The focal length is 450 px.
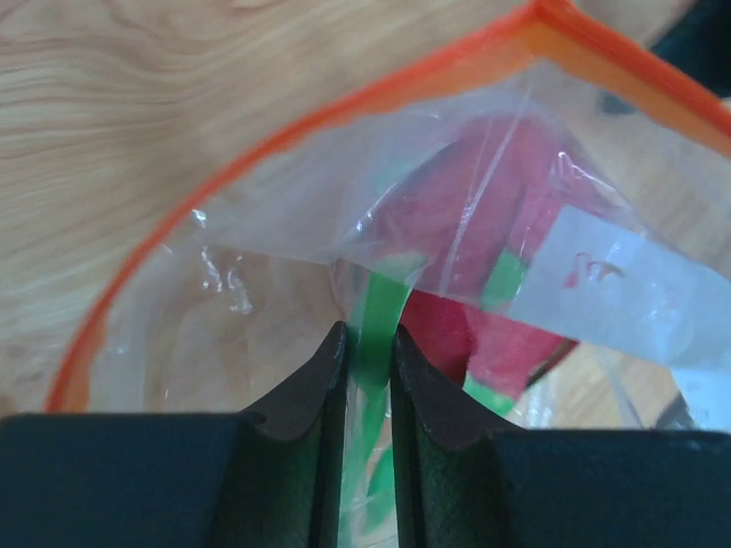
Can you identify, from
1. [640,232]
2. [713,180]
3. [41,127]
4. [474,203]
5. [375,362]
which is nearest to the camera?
[375,362]

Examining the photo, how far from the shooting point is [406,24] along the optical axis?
22.0cm

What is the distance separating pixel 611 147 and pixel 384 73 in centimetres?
17.2

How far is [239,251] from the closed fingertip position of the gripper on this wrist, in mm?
76

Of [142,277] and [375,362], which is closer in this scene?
[375,362]

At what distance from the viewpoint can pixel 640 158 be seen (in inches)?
12.10

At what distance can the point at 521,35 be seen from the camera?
0.266 m

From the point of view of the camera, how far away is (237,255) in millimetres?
190

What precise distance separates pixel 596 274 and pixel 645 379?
0.336 feet

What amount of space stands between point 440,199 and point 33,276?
178 millimetres

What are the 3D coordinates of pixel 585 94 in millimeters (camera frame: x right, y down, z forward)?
(137, -118, 285)

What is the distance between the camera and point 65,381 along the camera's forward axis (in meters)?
0.164

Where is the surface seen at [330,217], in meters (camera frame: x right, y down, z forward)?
(-0.020, -0.028, 0.207)

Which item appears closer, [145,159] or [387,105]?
[145,159]

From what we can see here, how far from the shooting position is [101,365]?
16.9 cm

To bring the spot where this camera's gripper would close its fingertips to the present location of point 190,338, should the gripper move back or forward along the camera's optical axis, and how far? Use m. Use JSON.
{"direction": "forward", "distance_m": 0.034}

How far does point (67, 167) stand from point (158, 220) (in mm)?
35

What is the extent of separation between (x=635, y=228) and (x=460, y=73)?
170 mm

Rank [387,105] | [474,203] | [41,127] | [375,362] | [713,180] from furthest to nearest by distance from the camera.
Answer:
[713,180]
[474,203]
[387,105]
[41,127]
[375,362]

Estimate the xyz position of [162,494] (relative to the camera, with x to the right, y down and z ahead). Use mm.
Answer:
(-14, 15, 30)

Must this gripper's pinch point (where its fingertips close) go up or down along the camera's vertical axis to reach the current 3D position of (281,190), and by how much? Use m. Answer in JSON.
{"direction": "up", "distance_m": 0.059}

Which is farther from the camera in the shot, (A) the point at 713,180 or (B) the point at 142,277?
(A) the point at 713,180

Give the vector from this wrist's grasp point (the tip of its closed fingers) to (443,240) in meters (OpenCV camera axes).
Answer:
(0.037, -0.039, 0.081)

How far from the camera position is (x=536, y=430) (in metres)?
0.034

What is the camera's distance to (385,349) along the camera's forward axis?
12.8 cm

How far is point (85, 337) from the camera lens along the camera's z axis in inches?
6.53

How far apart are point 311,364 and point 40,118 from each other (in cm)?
13.8
